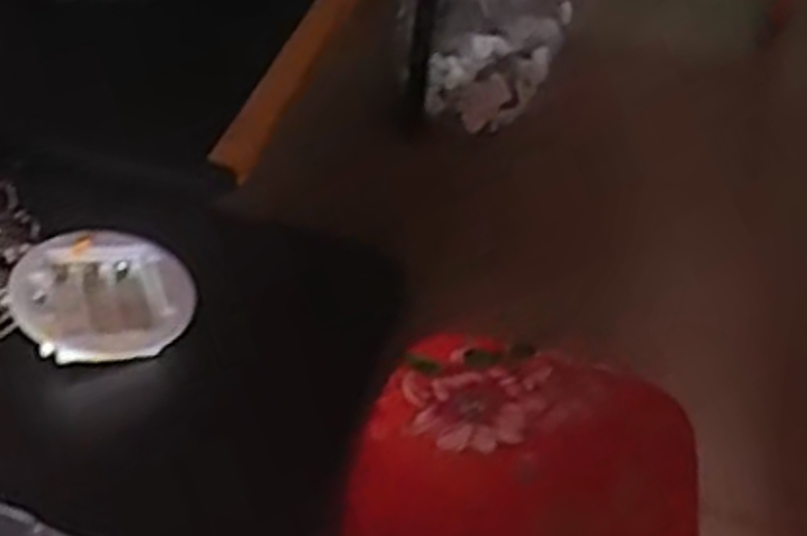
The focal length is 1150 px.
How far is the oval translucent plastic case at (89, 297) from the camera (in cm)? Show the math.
Endpoints: (4, 300), (197, 300)
Real size ≈ 9.6 cm
Apparent size = 197 − 4 = 193 px
Depth = focal length × real size ÷ apparent size = 1150 × 9.6 ÷ 193 = 57.2 cm
